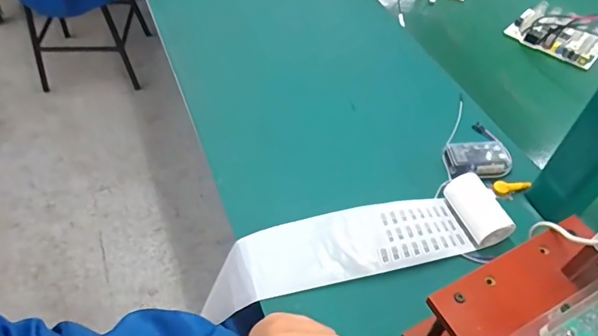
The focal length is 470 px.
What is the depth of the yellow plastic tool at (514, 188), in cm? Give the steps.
Edge pixels: (491, 184), (531, 186)
Real size across the line of sight ≈ 4.2 cm
Size in the image = √((531 - 491)² + (186 - 184)²) = 40 px
Depth = focal length · real size / size in the image = 470 · 4.2 / 40 = 49.4 cm
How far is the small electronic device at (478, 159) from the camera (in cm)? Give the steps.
Edge pixels: (444, 159), (511, 159)
Real size across the line of sight ≈ 7.6 cm
Size in the image = 511 - 444 = 67 px
Depth = focal length · real size / size in the image = 470 · 7.6 / 67 = 53.3 cm
